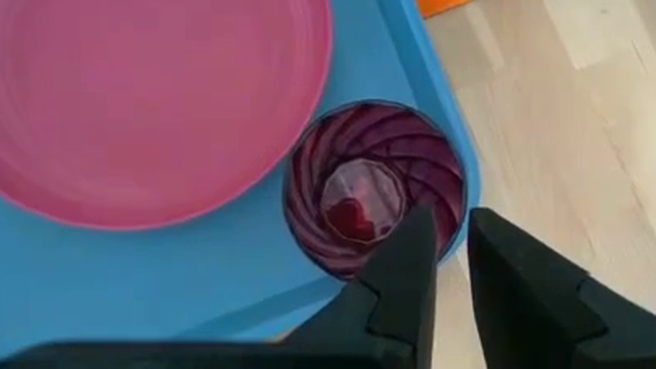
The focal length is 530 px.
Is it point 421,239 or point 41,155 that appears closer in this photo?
point 421,239

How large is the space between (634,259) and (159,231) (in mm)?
329

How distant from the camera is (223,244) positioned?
359 millimetres

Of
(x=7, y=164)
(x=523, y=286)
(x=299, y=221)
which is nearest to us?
(x=523, y=286)

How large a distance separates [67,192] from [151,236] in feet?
0.19

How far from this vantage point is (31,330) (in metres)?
0.36

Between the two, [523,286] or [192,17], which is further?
[192,17]

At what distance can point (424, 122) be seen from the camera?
10.10 inches

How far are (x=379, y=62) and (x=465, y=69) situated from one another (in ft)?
0.21

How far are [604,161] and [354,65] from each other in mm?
196

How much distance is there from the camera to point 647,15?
374 millimetres

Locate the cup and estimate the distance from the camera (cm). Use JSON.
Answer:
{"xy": [367, 189], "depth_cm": 36.0}

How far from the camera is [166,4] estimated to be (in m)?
0.37

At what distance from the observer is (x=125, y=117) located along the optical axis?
36.2 cm

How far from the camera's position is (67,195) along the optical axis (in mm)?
352

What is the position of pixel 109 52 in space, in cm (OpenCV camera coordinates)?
(-14.4, -8.9, 36.6)

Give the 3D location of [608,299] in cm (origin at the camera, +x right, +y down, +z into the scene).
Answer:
(3.6, 1.5, 6.5)

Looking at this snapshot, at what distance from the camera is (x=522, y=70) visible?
14.65 inches
